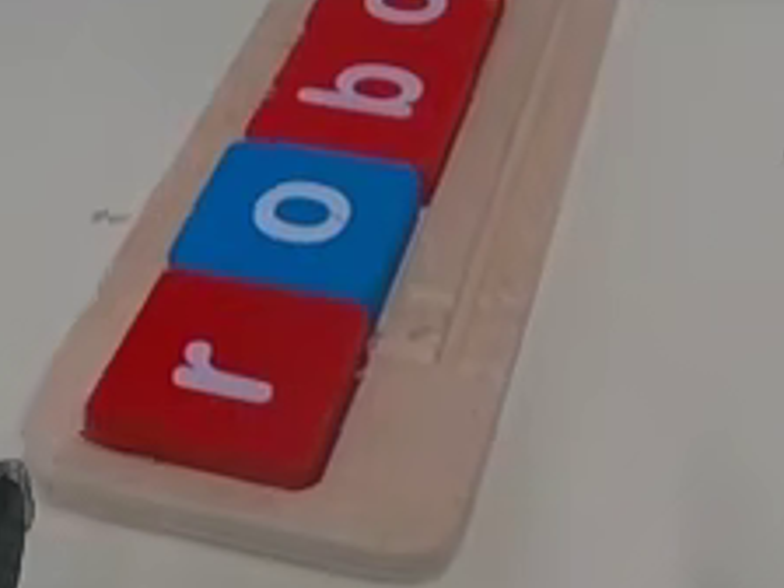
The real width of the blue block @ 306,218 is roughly 3.3 cm.
